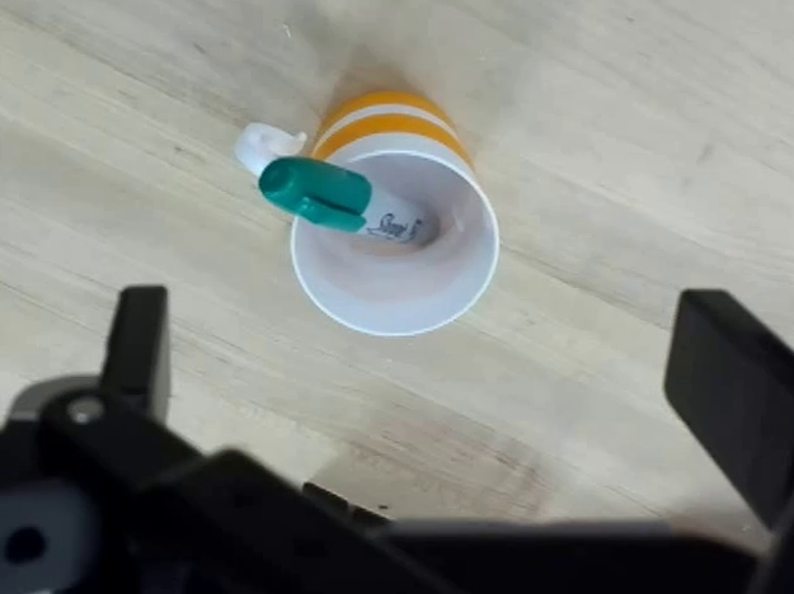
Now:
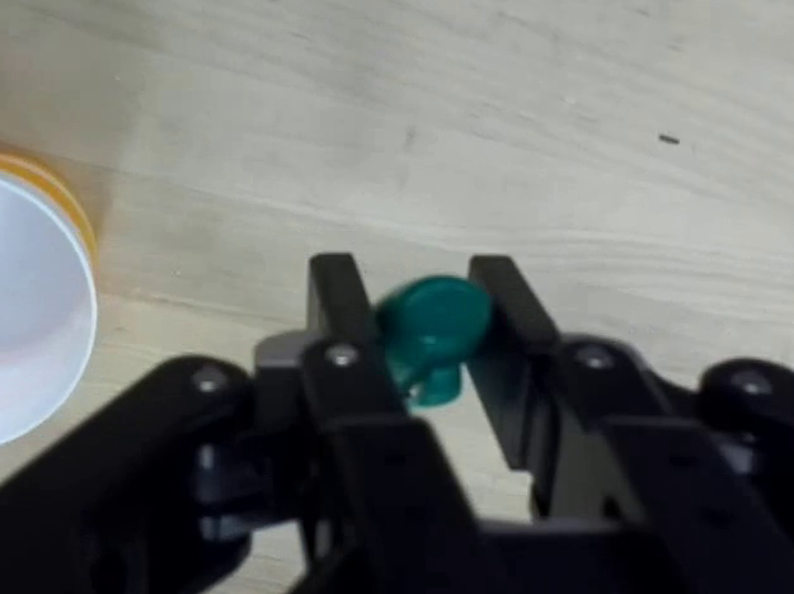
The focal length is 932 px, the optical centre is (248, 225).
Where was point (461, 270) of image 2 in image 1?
[709, 263]
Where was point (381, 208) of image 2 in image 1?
[661, 201]
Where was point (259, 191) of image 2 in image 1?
[566, 166]
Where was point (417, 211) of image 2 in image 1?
[689, 210]
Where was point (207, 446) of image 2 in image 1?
on the gripper
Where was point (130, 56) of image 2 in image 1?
[497, 42]
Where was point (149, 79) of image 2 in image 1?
[506, 63]
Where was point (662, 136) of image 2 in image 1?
out of view
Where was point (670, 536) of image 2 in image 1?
on the gripper
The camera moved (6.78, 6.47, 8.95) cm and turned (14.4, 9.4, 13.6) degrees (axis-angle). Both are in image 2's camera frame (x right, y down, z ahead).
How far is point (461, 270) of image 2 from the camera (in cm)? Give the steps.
Match in image 1: (709, 263)
Lens distortion: small
Without the rotation = (709, 263) rotated by (-14.4, -9.4, -13.6) degrees = (565, 403)
Parallax in y = 403 - 270 = 133 px
Pixels from centre = 403 - 225 = 178 px
Depth = (focal length · move down - pixels from centre · move ahead) / parallax = (932 · 6.47 - 178 · 8.95) / 133 = (6030.04 - 1593.1) / 133 = 4436.94 / 133 = 33.4 cm
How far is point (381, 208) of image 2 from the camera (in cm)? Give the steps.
Match in image 1: (661, 201)
Lens distortion: small
Without the rotation = (661, 201) rotated by (-14.4, -9.4, -13.6) degrees = (505, 356)
Parallax in y = 356 - 208 = 148 px
Pixels from centre = 356 - 225 = 131 px
Depth = (focal length · move down - pixels from centre · move ahead) / parallax = (932 · 6.47 - 131 · 8.95) / 148 = (6030.04 - 1172.45) / 148 = 4857.59 / 148 = 32.8 cm
